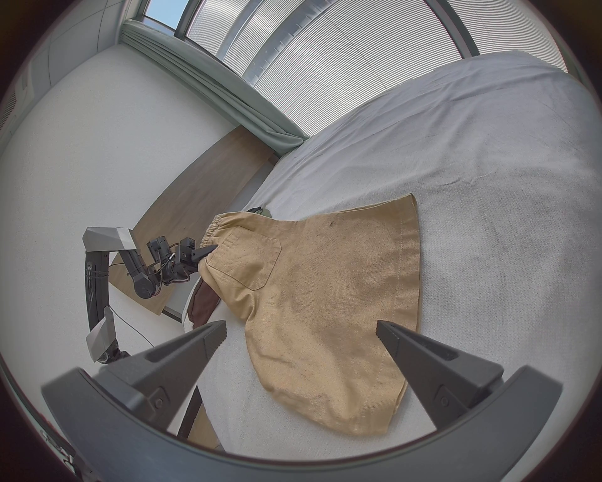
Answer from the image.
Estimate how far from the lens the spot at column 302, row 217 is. 14.6 inches
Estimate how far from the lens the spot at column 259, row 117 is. 41.2 inches
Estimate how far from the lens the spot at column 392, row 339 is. 2.8 inches
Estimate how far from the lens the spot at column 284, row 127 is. 43.5 inches
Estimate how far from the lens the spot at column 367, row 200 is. 9.6 inches
